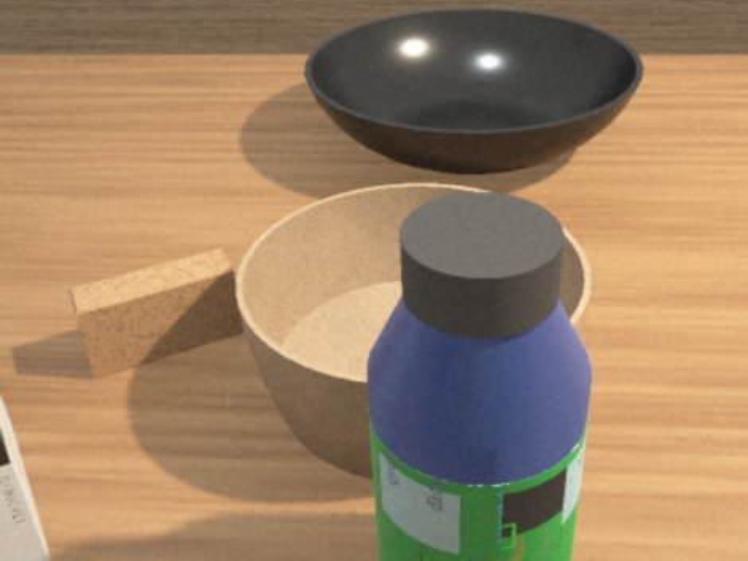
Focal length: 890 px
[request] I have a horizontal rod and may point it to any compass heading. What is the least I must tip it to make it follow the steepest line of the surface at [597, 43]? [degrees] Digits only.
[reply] 68
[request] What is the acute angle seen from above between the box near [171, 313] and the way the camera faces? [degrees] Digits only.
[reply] 67
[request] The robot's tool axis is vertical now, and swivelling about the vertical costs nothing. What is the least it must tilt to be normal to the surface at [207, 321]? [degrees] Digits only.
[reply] 90
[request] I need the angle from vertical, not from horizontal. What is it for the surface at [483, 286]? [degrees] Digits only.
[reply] 1
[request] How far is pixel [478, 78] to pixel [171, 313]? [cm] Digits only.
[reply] 23.9
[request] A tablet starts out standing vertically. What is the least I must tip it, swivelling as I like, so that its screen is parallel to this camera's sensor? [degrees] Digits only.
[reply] 35
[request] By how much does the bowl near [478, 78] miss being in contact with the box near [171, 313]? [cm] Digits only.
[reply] 8.9
